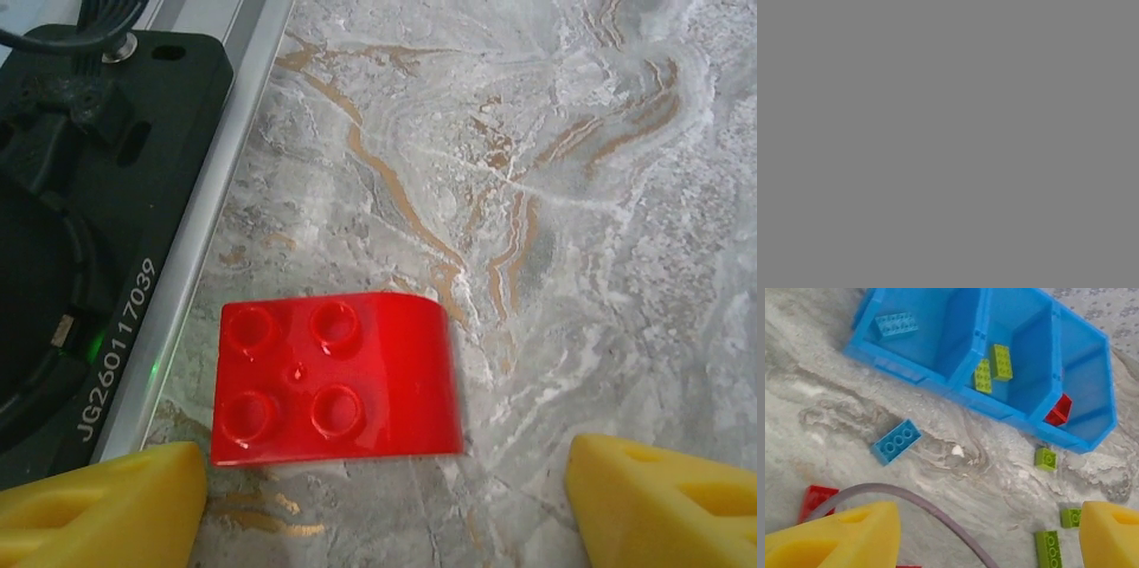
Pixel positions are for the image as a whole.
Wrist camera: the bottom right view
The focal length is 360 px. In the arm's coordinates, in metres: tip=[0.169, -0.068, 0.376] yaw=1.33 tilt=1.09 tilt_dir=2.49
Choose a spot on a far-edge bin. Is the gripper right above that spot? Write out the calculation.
Far-edge bin: at (909, 362)
Where the gripper would land: (772, 562)
Error right in the picture ≈ 0.095 m
Error up in the picture ≈ 0.246 m
Picture right, in the arm's axes = (cos(yaw), sin(yaw)) = (cos(1.33), sin(1.33)) = (0.238, 0.971)
Picture up, in the arm's axes = (-sin(yaw), cos(yaw)) = (-0.971, 0.238)
Move = error right * picture right + error up * picture up = 0.095 * (0.238, 0.971) + 0.246 * (-0.971, 0.238) = (-0.216, 0.151) m
New position = tip + move = (0.169, -0.068) + (-0.216, 0.151) = (-0.047, 0.083) m
Distance to move = sqrt((-0.216)^2 + 0.151^2) = 0.264 m
Lined up (within 0.02 m)? 0.264 >= 0.02, so no
